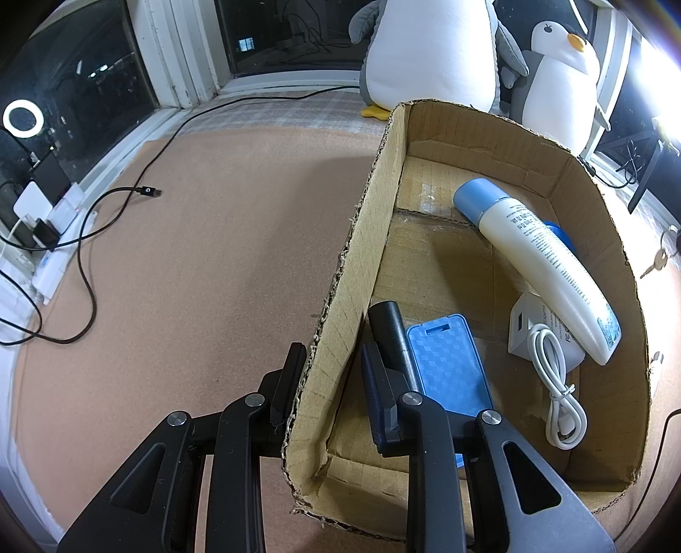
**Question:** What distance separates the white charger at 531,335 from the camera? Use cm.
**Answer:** 10.0 cm

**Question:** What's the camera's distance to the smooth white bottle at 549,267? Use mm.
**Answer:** 104 mm

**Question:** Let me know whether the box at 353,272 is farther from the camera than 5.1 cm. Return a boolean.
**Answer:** true

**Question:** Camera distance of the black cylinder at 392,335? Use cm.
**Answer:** 11.9 cm

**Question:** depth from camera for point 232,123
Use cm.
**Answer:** 29.6 cm

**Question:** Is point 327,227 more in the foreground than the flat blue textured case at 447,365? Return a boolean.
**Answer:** false

